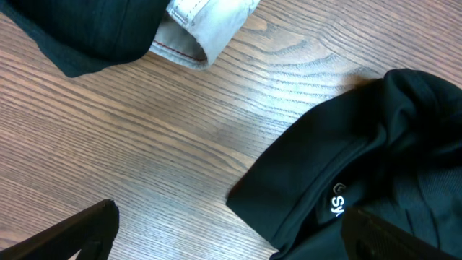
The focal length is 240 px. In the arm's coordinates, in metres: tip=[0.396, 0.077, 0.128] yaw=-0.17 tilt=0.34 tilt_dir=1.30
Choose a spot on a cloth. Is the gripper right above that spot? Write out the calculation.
Cloth: pixel (368, 154)
Where the gripper would land: (226, 149)
Error right in the image ≈ 0.119 m
Error up in the image ≈ 0.003 m
Image right, in the arm's axes = (cos(yaw), sin(yaw)) = (cos(-0.17), sin(-0.17)) = (0.986, -0.169)
Image up, in the arm's axes = (-sin(yaw), cos(yaw)) = (0.169, 0.986)
Move = error right × image right + error up × image up = 0.119 × (0.986, -0.169) + 0.003 × (0.169, 0.986) = (0.118, -0.017) m
Goal = tip + move = (0.396, 0.077) + (0.118, -0.017) = (0.514, 0.060) m
Length of the move = √(0.118² + (-0.017)²) = 0.119 m
Lined up (within 0.02 m)? 0.119 ≥ 0.02, so no
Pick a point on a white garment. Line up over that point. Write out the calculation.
White garment: pixel (201, 24)
Where the gripper would land: (226, 149)
Error right in the image ≈ -0.014 m
Error up in the image ≈ 0.084 m
Image right, in the arm's axes = (cos(yaw), sin(yaw)) = (cos(-0.17), sin(-0.17)) = (0.986, -0.169)
Image up, in the arm's axes = (-sin(yaw), cos(yaw)) = (0.169, 0.986)
Move = error right × image right + error up × image up = -0.014 × (0.986, -0.169) + 0.084 × (0.169, 0.986) = (0.000, 0.085) m
Goal = tip + move = (0.396, 0.077) + (0.000, 0.085) = (0.396, 0.162) m
Length of the move = √(0.000² + 0.085²) = 0.085 m
Lined up before the move (within 0.02 m)? 0.085 ≥ 0.02, so no
